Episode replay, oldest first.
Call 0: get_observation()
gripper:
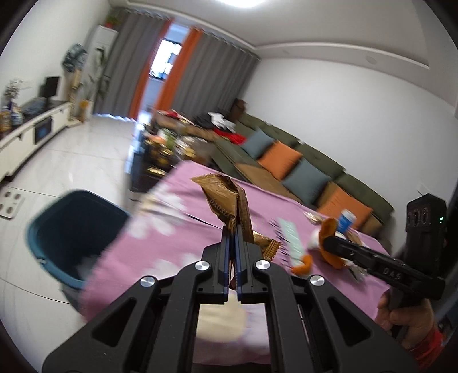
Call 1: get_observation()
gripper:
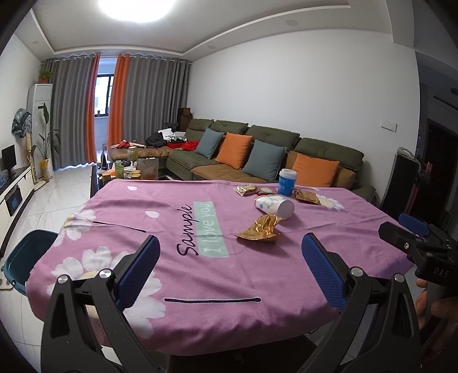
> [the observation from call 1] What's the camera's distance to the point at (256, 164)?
About 171.8 cm.
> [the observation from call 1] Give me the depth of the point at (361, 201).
Maybe 52.5 cm.
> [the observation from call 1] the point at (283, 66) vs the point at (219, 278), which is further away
The point at (283, 66).
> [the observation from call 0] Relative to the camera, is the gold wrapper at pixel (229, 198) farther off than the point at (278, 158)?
Nope
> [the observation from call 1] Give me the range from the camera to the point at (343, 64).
Roughly 119.8 cm.
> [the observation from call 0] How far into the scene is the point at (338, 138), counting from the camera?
171.8 cm from the camera.
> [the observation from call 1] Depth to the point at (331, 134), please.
Around 146.8 cm.
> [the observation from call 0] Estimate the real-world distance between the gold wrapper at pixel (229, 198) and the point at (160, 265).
I get 12.4 cm.
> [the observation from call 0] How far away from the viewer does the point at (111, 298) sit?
It's 11.2 cm away.
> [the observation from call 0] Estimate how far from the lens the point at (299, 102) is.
Roughly 222.4 cm from the viewpoint.
